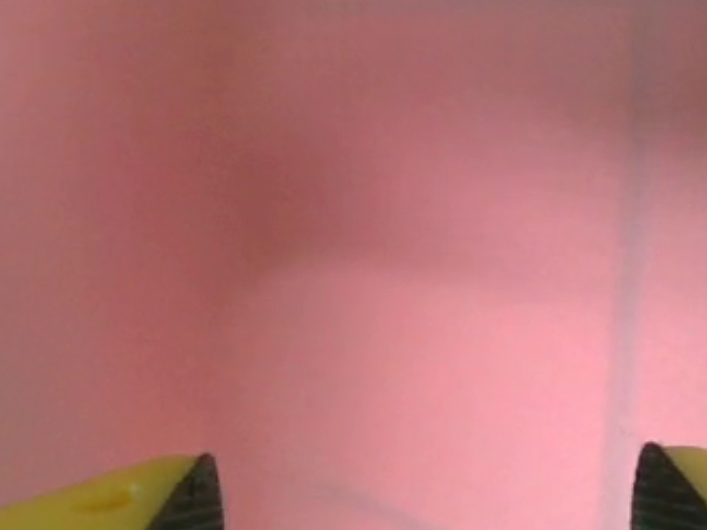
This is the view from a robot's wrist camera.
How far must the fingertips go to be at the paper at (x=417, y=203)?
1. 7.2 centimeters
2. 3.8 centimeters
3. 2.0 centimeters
1. 7.2 centimeters
